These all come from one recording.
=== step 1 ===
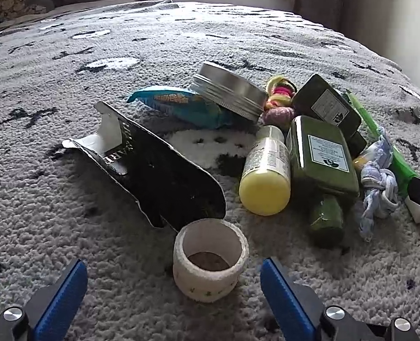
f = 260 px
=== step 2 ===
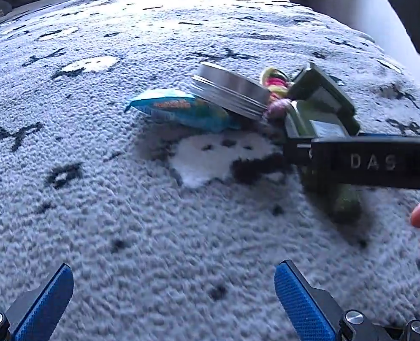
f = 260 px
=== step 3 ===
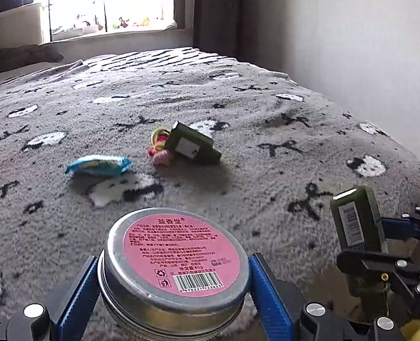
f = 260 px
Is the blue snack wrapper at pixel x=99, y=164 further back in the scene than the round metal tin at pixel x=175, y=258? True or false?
True
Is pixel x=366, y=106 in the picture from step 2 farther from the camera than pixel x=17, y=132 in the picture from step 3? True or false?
False
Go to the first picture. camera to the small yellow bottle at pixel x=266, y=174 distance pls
5.8in
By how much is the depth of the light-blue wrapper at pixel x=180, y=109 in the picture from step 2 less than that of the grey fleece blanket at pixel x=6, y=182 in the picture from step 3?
4.7in
